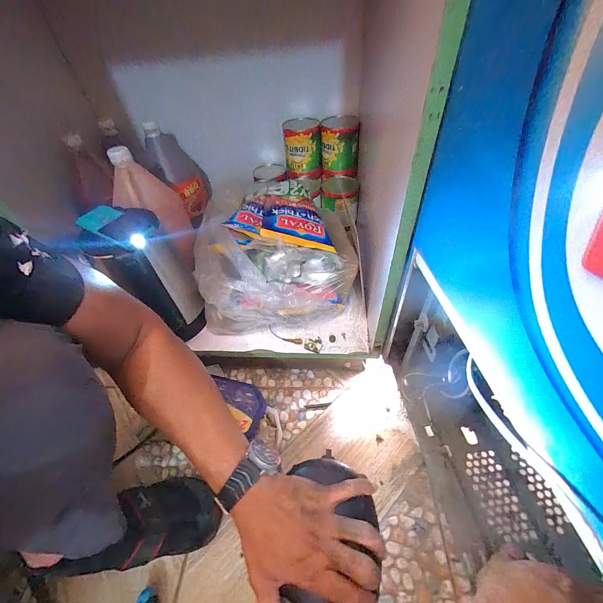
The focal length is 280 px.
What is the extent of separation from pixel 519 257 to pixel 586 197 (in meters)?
0.050

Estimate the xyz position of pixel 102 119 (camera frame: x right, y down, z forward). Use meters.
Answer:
(-0.560, -0.512, 0.799)

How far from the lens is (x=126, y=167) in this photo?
1.901 ft

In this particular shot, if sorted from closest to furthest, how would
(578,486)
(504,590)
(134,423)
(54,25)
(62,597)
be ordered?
(578,486) < (504,590) < (62,597) < (134,423) < (54,25)

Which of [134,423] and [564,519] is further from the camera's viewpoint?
[134,423]

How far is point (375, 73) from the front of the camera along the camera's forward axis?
646 millimetres

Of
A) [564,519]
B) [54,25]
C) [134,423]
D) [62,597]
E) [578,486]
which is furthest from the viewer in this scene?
[54,25]

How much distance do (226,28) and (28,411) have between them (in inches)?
22.11

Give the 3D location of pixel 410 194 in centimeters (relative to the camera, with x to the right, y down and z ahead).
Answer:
(11.9, -11.7, 31.0)

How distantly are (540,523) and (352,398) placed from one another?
0.320 meters

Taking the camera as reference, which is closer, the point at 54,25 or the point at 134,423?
the point at 134,423

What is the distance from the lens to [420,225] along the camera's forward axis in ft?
1.065

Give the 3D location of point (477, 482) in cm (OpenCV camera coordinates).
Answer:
(25.0, 25.8, 40.4)

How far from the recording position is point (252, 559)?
0.957 ft

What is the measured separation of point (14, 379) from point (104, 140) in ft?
3.041

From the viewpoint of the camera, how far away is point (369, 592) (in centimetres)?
27.8

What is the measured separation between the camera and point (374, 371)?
637mm

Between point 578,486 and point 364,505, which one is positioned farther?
point 364,505

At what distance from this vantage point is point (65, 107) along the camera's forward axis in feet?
2.325

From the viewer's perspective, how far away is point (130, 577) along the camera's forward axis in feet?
1.436

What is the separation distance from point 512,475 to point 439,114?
1.573 feet

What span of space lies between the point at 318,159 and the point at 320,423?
2.200 ft

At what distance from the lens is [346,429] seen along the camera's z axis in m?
0.558
